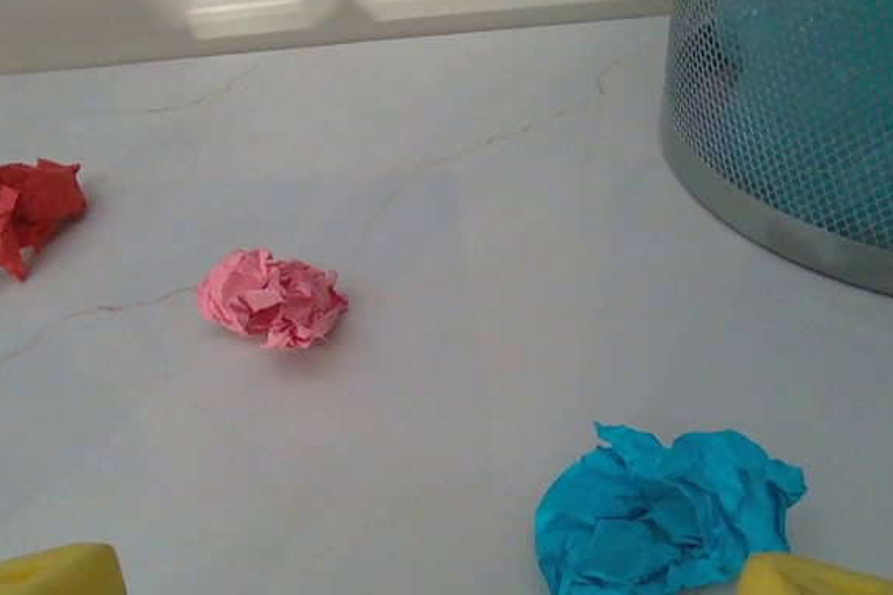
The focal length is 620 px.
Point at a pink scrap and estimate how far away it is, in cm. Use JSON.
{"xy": [273, 297], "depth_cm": 21.0}
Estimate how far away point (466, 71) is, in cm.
33.9
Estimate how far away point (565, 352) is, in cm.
20.7
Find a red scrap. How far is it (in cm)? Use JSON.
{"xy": [16, 217], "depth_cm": 27.4}
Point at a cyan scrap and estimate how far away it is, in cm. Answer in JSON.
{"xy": [659, 520], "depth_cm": 15.2}
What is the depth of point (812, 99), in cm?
17.7
